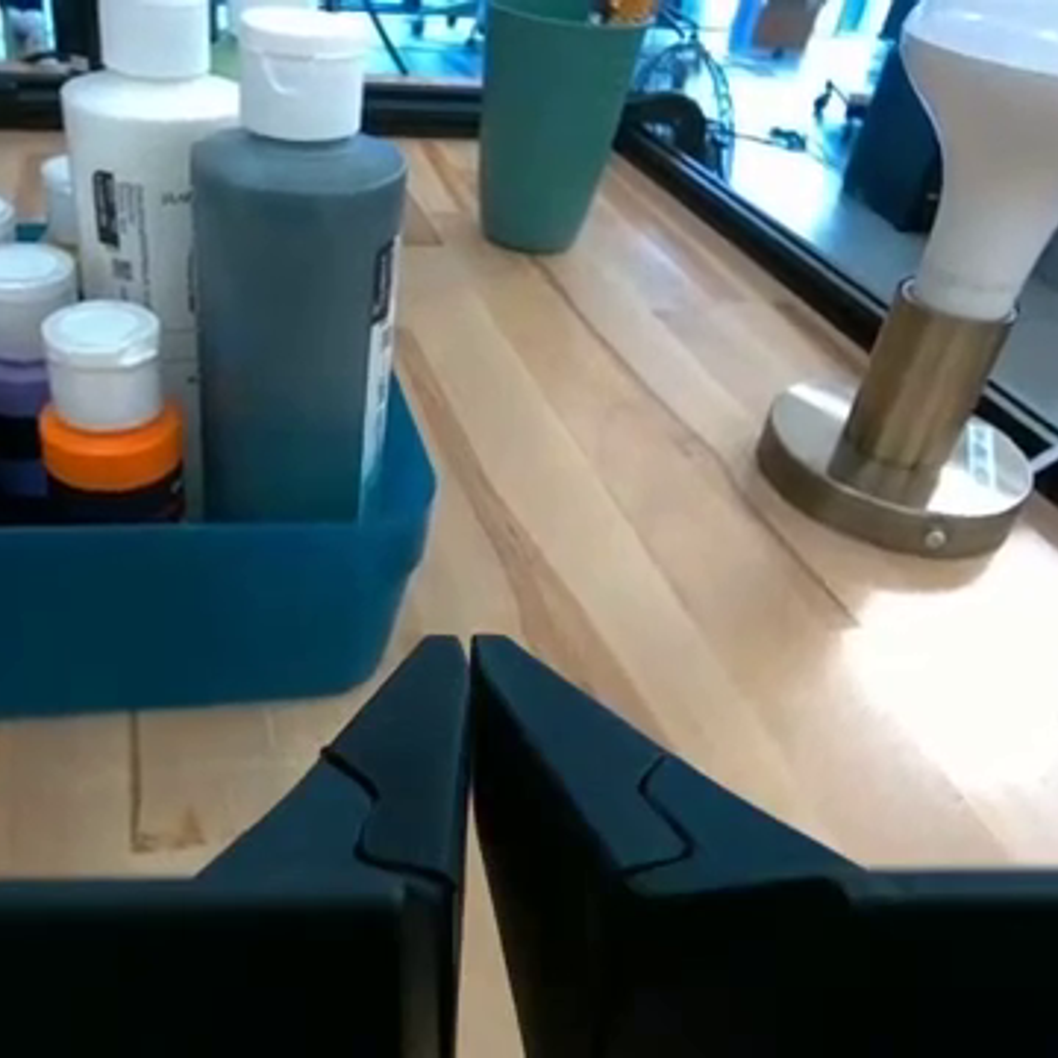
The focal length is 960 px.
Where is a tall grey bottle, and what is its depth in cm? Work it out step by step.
Pixel: (298, 186)
Edges: (198, 264), (398, 264)
Size in the image = 398 - 198 = 200 px
Real size ≈ 4.6 cm
Distance from the camera = focal length * real size / size in the image = 960 * 4.6 / 200 = 22.1 cm
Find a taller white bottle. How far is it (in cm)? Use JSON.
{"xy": [142, 107], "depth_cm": 23.3}
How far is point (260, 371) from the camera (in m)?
0.230
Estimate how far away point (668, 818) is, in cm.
6.5
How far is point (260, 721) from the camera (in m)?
0.261
